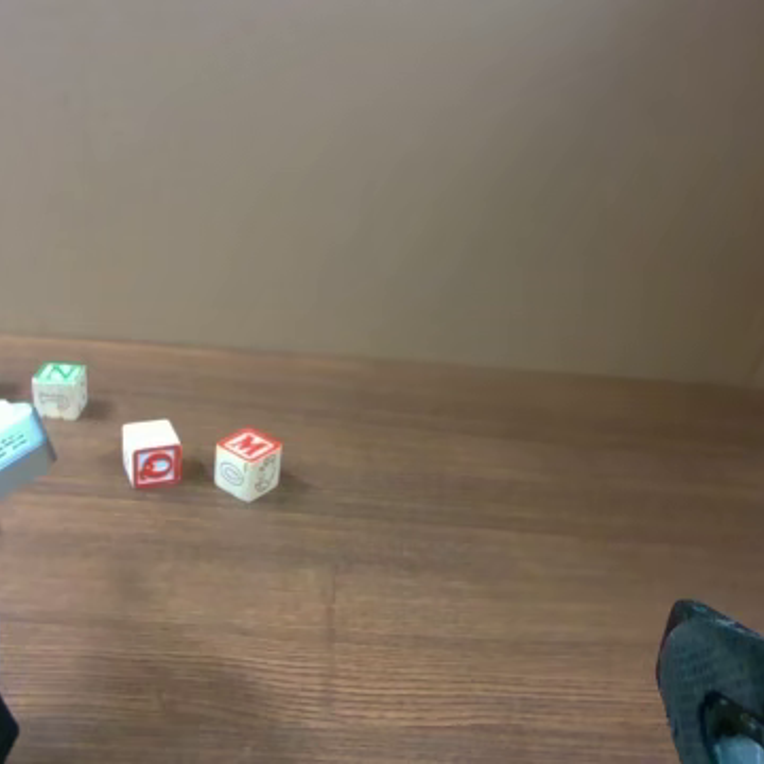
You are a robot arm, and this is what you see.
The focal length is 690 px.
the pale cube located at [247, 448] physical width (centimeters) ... 3.9
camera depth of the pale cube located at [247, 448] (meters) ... 0.425
